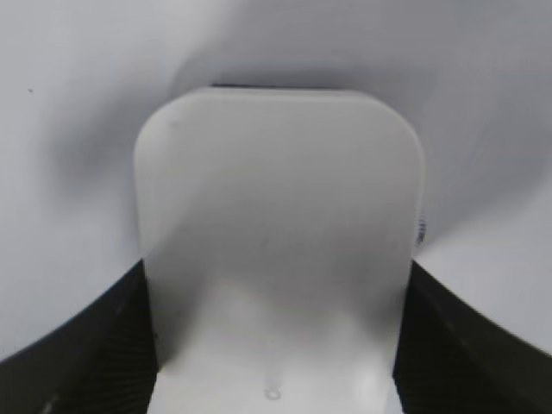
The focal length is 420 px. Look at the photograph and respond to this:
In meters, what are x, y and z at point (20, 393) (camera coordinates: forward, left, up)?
(0.060, 0.037, -0.029)

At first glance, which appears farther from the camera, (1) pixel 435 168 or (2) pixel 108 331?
(1) pixel 435 168

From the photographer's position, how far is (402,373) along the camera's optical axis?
0.333ft

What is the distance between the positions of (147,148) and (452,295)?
0.244 ft

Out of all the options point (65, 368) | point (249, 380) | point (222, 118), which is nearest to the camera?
point (65, 368)

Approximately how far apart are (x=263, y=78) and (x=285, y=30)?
14 mm

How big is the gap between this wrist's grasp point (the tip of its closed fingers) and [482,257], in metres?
0.076

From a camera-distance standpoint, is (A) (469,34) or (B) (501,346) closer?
(B) (501,346)

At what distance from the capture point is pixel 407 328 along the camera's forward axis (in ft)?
0.320

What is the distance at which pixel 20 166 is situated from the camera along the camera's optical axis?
0.421ft

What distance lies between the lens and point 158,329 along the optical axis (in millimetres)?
103

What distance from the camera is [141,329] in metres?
0.094

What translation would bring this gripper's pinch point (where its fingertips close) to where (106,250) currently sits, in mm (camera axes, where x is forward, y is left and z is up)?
(20, 56, 6)

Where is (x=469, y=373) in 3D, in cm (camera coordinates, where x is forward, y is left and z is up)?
(6.9, -3.1, -2.9)

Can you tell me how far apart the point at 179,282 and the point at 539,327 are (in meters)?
0.140

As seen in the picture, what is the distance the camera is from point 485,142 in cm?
12.7

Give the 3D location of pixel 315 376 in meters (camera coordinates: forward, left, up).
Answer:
(0.112, -0.010, -0.049)

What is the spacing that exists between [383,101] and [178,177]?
0.062 m

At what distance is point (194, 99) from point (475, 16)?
0.076m

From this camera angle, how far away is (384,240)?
99mm

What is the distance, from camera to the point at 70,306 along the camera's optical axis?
15.2 centimetres

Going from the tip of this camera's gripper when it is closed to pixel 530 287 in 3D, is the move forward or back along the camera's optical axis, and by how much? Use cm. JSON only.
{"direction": "forward", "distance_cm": 3.2}

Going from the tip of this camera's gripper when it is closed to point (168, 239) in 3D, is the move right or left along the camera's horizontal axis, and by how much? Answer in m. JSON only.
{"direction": "left", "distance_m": 0.025}

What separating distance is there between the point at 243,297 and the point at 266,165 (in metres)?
0.034

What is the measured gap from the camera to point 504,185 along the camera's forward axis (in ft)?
0.439

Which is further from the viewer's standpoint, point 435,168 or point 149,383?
point 435,168

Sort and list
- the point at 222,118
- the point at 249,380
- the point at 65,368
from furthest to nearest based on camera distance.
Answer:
the point at 249,380 → the point at 222,118 → the point at 65,368
